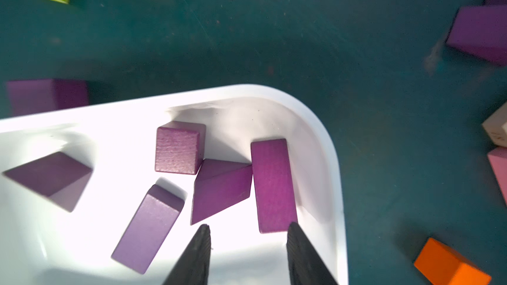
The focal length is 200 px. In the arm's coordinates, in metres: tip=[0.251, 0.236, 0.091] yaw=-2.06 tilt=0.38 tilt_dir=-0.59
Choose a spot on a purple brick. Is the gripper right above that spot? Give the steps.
Purple brick: at (143, 238)
Going straight down, the gripper lands at: (242, 187)
Error right in the image ≈ -0.077 m
Error up in the image ≈ -0.036 m
Image right, in the arm's axes = (cos(yaw), sin(yaw)) = (cos(-2.06), sin(-2.06)) = (-0.470, -0.883)
Image up, in the arm's axes = (-sin(yaw), cos(yaw)) = (0.883, -0.470)
Move = error right · image right + error up · image up = -0.077 · (-0.470, -0.883) + (-0.036) · (0.883, -0.470) = (0.004, 0.085) m
New position = tip + move = (0.251, 0.236) + (0.004, 0.085) = (0.255, 0.321) m
Length of the move = √(0.004² + 0.085²) = 0.085 m
Lined up (within 0.02 m)? 0.085 ≥ 0.02, so no
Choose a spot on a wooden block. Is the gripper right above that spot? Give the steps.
Wooden block: at (449, 271)
Going straight down, the gripper lands at: (242, 187)
Error right in the image ≈ 0.172 m
Error up in the image ≈ -0.065 m
Image right, in the arm's axes = (cos(yaw), sin(yaw)) = (cos(-2.06), sin(-2.06)) = (-0.470, -0.883)
Image up, in the arm's axes = (-sin(yaw), cos(yaw)) = (0.883, -0.470)
Move = error right · image right + error up · image up = 0.172 · (-0.470, -0.883) + (-0.065) · (0.883, -0.470) = (-0.138, -0.121) m
New position = tip + move = (0.251, 0.236) + (-0.138, -0.121) = (0.113, 0.115) m
Length of the move = √((-0.138)² + (-0.121)²) = 0.184 m
Lined up (within 0.02 m)? 0.184 ≥ 0.02, so no
